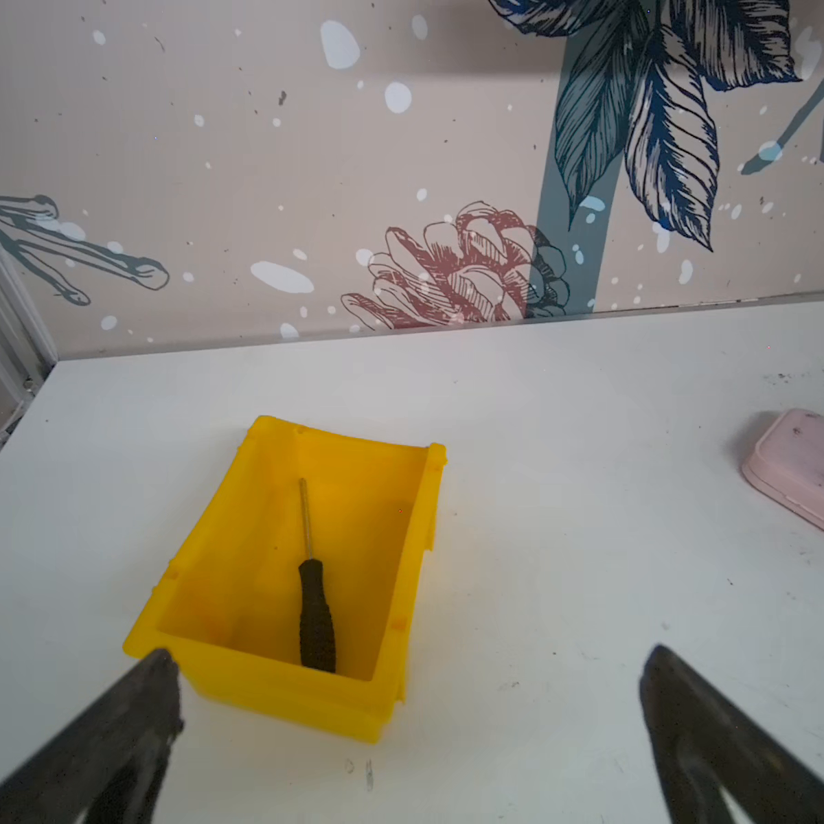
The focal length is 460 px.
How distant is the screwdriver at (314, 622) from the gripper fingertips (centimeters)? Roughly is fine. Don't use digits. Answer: Nineteen centimetres
